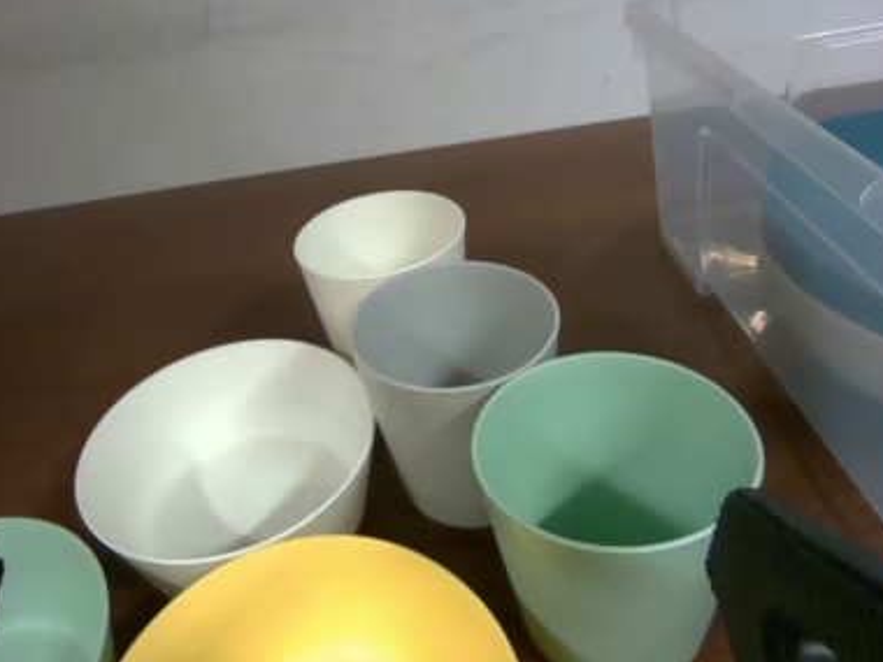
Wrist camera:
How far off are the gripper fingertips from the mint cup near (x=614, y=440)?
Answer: around 7.2 in
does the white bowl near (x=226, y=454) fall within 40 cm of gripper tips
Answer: yep
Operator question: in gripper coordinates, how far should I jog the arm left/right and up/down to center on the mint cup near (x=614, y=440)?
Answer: right: 3.4 in, down: 3.6 in
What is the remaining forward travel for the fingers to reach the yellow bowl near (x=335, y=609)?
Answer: around 3.9 in
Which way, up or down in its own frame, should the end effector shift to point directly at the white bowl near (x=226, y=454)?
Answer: down
